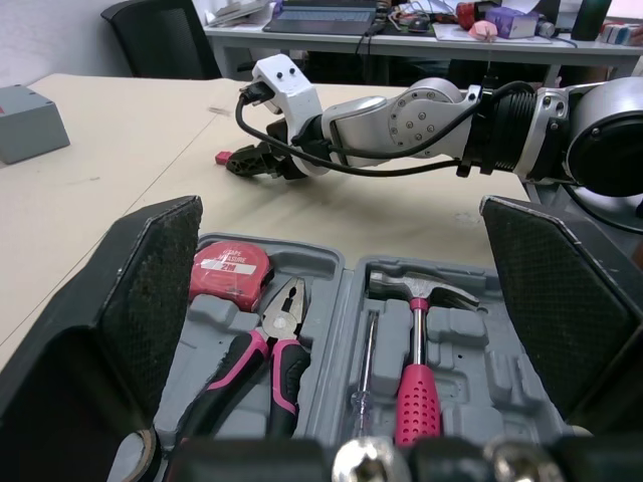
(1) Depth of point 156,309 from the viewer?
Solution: 7.0 centimeters
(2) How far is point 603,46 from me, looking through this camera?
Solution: 97.8 centimeters
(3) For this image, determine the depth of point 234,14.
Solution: 119.2 centimeters
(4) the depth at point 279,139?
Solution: 38.5 centimeters
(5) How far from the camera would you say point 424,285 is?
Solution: 27.2 centimeters
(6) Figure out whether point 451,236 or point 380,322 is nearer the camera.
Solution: Point 380,322
